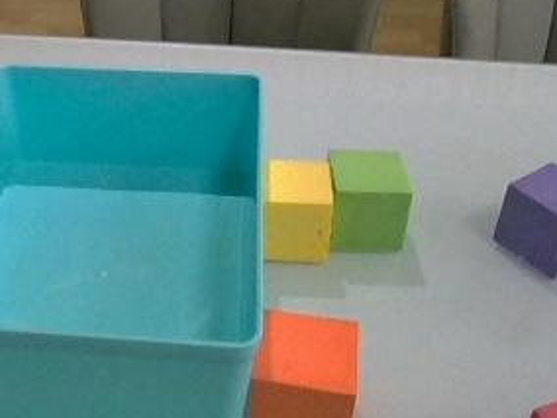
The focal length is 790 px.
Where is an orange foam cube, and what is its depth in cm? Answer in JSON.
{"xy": [303, 389], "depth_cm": 45.0}
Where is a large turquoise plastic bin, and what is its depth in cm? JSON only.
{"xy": [85, 216], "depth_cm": 68.0}
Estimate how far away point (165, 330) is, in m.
0.56
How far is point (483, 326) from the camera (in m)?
0.57
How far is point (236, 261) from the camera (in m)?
0.63
